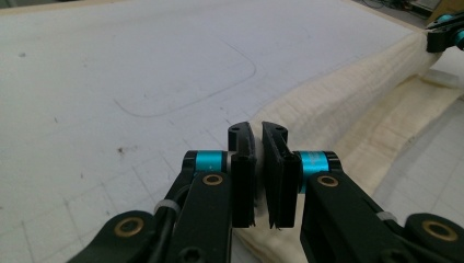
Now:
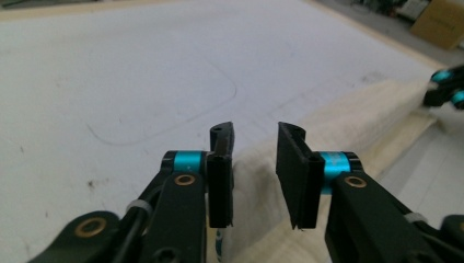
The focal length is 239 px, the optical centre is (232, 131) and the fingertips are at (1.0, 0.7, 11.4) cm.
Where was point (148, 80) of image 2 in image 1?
[169, 61]
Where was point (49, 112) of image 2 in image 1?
[79, 88]
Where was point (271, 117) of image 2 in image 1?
[292, 93]
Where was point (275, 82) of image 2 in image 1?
[293, 61]
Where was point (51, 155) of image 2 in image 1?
[83, 125]
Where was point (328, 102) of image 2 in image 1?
[348, 78]
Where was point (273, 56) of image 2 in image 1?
[289, 38]
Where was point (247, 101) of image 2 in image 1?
[267, 78]
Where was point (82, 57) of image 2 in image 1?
[106, 41]
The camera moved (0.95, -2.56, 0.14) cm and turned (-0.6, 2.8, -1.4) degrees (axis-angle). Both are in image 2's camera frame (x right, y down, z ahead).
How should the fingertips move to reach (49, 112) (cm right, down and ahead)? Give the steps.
Same point in image 1: (79, 88)
Lens distortion: small
Without the rotation = (79, 88) rotated by (0.6, -2.8, 1.4) degrees = (63, 80)
Disparity in y = 80 − 112 = -32 px
Pixels from centre = 80 − 131 = -51 px
Depth = (focal length × move down − pixels from centre × move ahead) / disparity = (239 × (-2.56) − (-51) × 0.14) / (-32) = (-611.84 − (-7.14)) / (-32) = -604.7 / (-32) = 18.9 cm
Right of the camera ≈ -14.6 cm
Down from the camera ≈ -1.6 cm
Offset = (right, down, depth) − fingertips = (-14.6, -1.6, 18.9) − (1.0, 0.7, 11.4) = (-15.6, -2.3, 7.5) cm
Between the fingers? no
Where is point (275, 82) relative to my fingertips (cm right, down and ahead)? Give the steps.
Same point in image 1: (293, 61)
Lens distortion: small
Without the rotation = (293, 61) rotated by (0.6, -2.8, 1.4) degrees = (283, 60)
Disparity in y = 60 − 82 = -22 px
Pixels from centre = 60 − 131 = -71 px
Depth = (focal length × move down − pixels from centre × move ahead) / disparity = (239 × (-2.56) − (-71) × 0.14) / (-22) = (-611.84 − (-9.94)) / (-22) = -601.9 / (-22) = 27.4 cm
Right of the camera = (x − centre x) × depth / focal length = (275 − 232) × 27.4 / 239 = 4.9 cm
Down from the camera = (y − centre y) × depth / focal length = (82 − 131) × 27.4 / 239 = -5.6 cm
Offset = (right, down, depth) − fingertips = (4.9, -5.6, 27.4) − (1.0, 0.7, 11.4) = (3.9, -6.3, 16.0) cm
Between the fingers? no
